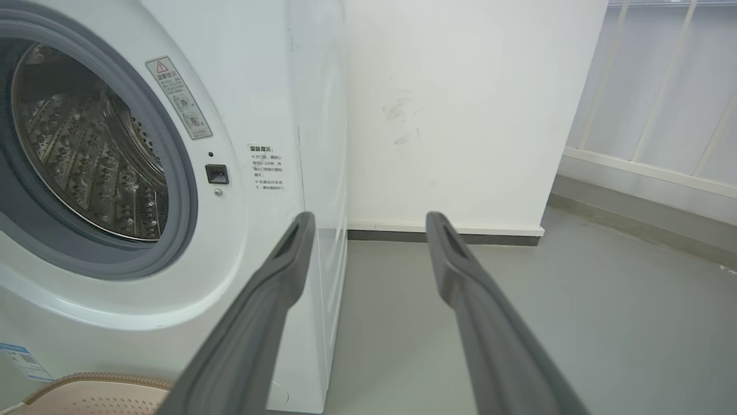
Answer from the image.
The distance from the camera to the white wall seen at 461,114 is 34.6 in.
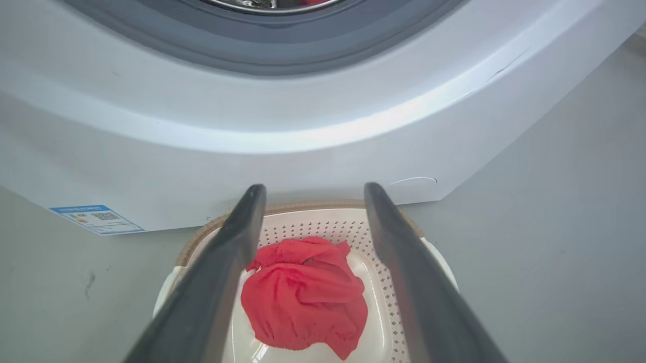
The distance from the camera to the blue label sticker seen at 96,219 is 14.4 in.
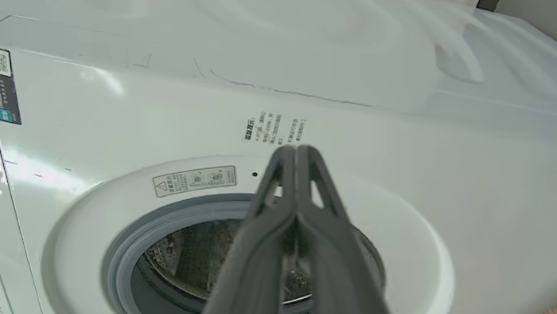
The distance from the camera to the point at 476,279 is 18.4 in.
